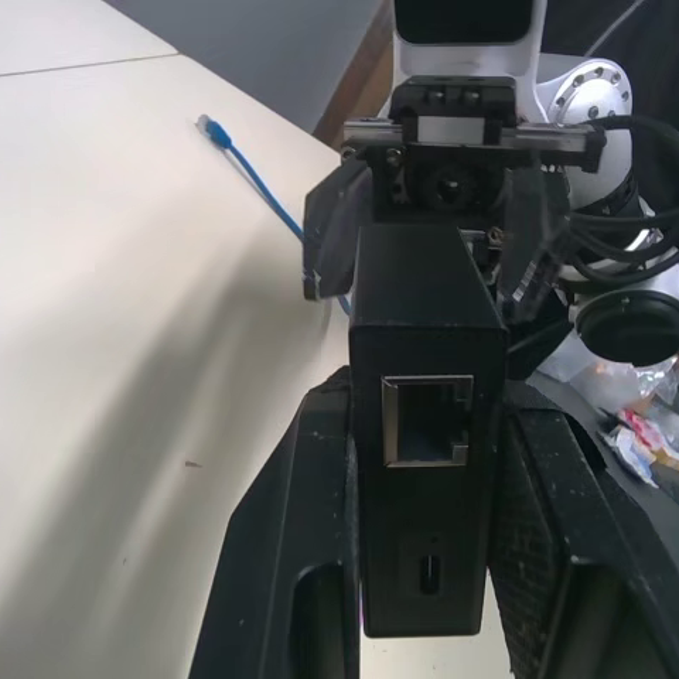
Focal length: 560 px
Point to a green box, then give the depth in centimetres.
I can't tell, because I don't see any green box.

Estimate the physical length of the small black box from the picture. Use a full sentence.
The physical length of the small black box comes to roughly 7.1 cm.

